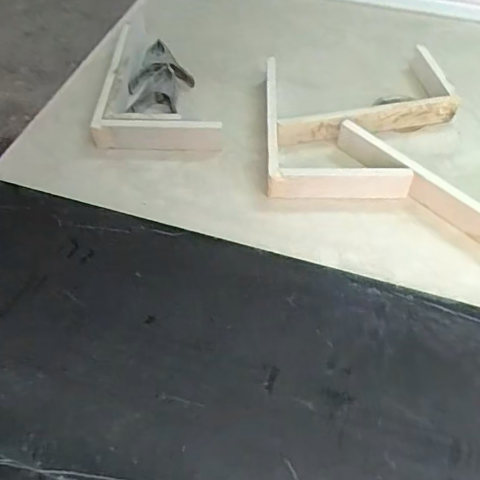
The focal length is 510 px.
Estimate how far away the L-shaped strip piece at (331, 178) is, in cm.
84.7
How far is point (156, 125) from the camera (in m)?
0.91
